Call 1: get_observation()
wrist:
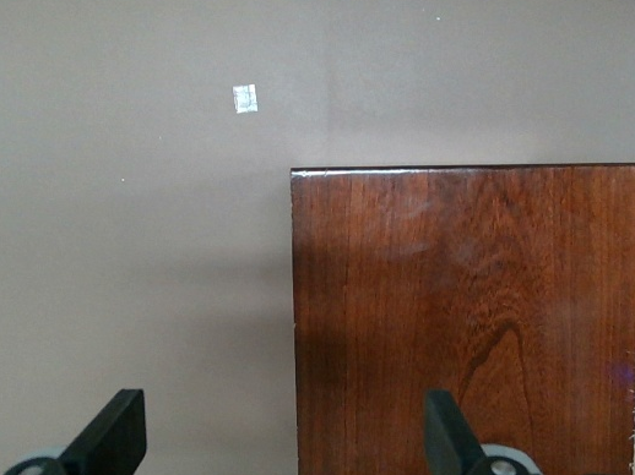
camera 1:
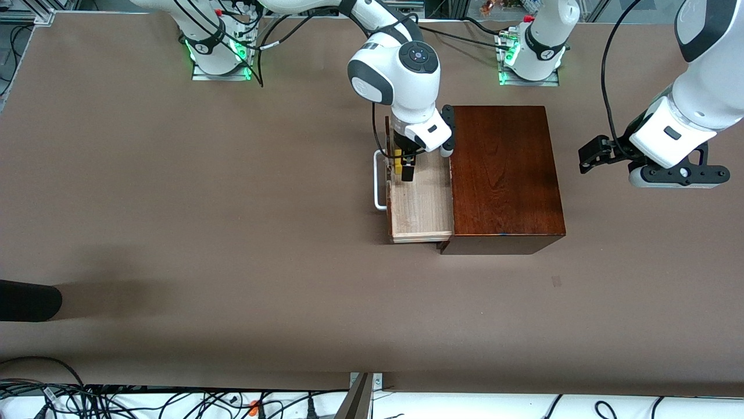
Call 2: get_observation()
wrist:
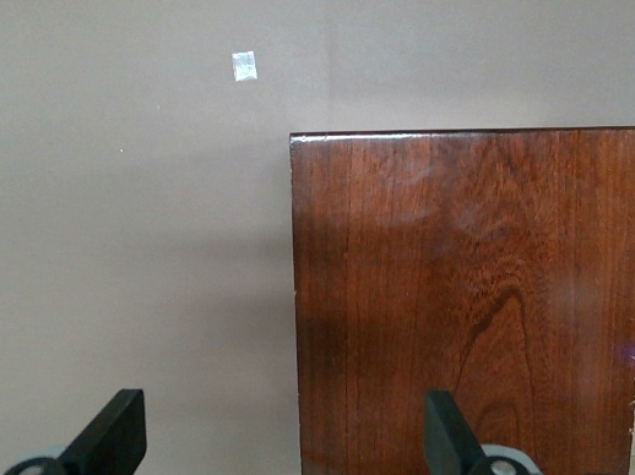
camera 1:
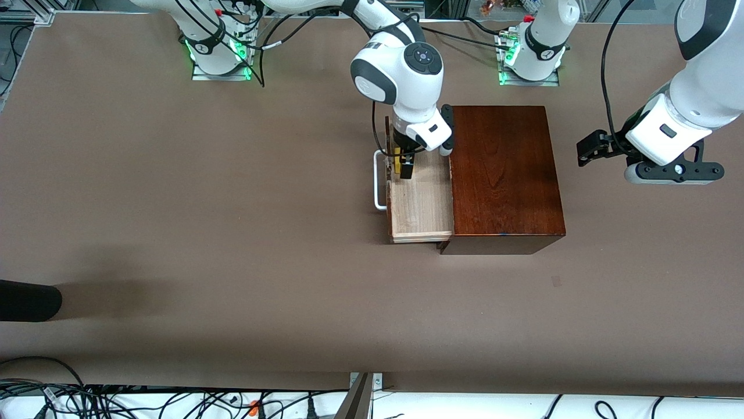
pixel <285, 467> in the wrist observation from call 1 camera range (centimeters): 58.7
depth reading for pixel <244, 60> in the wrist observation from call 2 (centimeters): 50.1
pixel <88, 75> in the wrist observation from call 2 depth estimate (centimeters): 50.3
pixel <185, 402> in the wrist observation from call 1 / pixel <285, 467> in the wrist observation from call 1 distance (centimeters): 14.5
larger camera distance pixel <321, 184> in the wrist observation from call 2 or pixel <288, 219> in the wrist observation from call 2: pixel <288, 219> in the wrist observation from call 2
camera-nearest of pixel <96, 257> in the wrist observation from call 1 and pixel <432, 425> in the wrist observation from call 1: pixel <432, 425> in the wrist observation from call 1
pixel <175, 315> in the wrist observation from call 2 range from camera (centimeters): 56.0
